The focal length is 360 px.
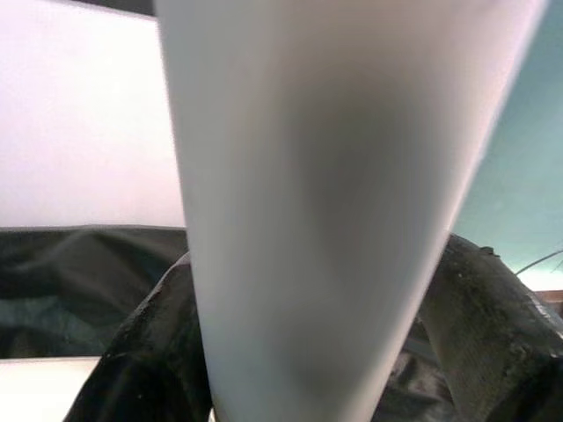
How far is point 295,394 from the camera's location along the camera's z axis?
61mm

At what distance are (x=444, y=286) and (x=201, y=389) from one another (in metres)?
0.051

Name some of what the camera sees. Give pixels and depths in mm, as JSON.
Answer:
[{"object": "white leg", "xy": [334, 176], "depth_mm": 51}]

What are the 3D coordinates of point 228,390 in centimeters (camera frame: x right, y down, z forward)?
(-1.0, 3.2, 6.4)

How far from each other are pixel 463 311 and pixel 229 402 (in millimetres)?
46

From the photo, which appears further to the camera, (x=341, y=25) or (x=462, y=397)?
(x=462, y=397)

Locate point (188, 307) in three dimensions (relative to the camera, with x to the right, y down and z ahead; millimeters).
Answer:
(-17, 17, 64)

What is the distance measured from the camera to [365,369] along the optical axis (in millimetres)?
63

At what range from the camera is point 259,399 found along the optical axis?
62 mm

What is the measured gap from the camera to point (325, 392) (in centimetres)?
6.2

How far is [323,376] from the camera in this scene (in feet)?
0.198

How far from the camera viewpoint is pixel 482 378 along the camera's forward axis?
0.063 metres

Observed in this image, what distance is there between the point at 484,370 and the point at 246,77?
6.2 centimetres

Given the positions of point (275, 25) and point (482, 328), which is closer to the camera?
point (275, 25)

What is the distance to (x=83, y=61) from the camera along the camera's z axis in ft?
1.504

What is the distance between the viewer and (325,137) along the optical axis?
0.163ft
